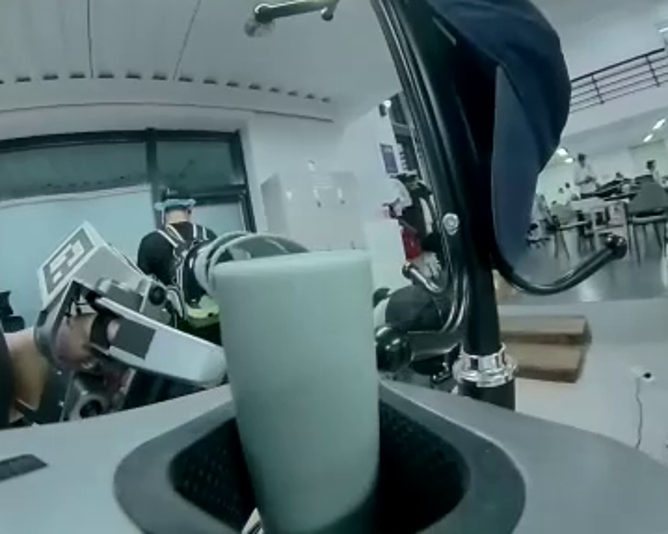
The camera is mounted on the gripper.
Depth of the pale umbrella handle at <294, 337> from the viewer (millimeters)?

Roughly 70 millimeters from the viewpoint.

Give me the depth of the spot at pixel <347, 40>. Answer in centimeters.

Depth: 203.9 centimeters.

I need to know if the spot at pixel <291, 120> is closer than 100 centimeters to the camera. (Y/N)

N

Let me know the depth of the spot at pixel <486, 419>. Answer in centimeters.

The camera is 7.0 centimeters from the spot at pixel <486, 419>.

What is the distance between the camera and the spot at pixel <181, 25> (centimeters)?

Maybe 143.6 centimeters.

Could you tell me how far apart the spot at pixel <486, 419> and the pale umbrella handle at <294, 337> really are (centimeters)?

Roughly 5.9 centimeters.

